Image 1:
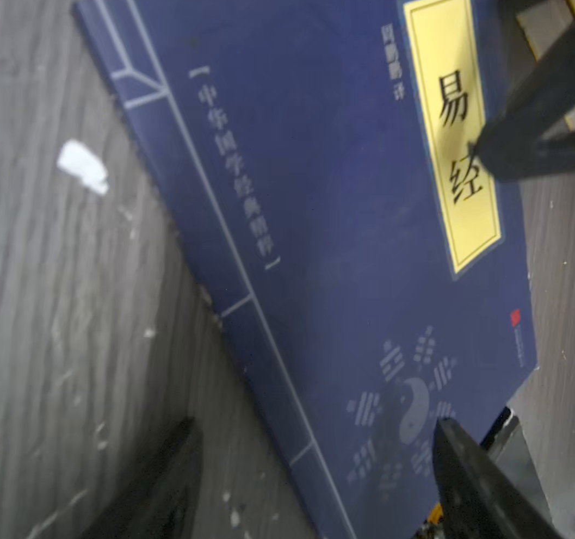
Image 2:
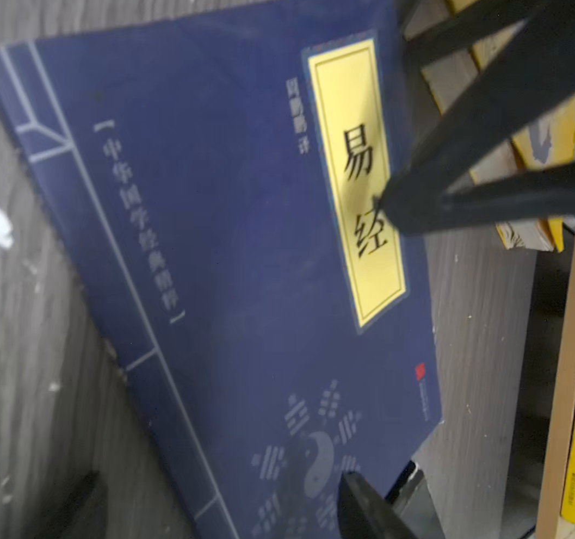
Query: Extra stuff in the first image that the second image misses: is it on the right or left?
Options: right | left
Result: left
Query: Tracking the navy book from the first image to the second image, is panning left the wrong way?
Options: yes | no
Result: no
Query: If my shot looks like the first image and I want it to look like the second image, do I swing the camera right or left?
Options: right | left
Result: right
